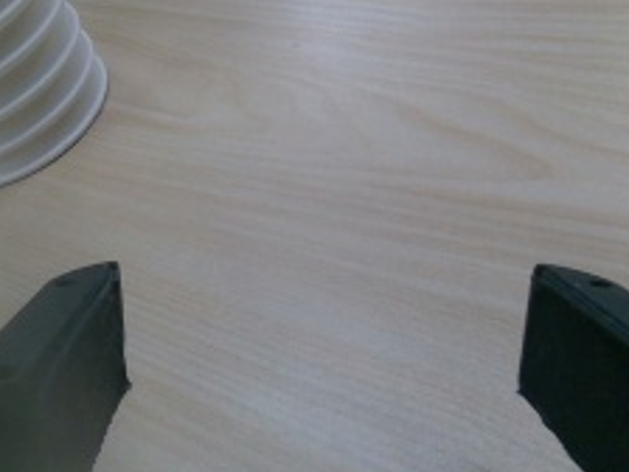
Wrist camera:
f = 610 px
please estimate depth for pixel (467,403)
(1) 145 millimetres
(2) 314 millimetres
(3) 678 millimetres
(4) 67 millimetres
(1) 145 millimetres

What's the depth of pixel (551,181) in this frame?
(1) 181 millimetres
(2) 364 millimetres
(1) 181 millimetres

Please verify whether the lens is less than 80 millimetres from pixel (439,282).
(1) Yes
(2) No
(2) No

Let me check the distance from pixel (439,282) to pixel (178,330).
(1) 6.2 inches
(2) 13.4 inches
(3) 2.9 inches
(3) 2.9 inches

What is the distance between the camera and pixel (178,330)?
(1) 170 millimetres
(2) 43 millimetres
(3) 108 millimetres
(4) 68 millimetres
(1) 170 millimetres

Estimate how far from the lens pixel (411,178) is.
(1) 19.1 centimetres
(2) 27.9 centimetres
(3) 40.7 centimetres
(1) 19.1 centimetres

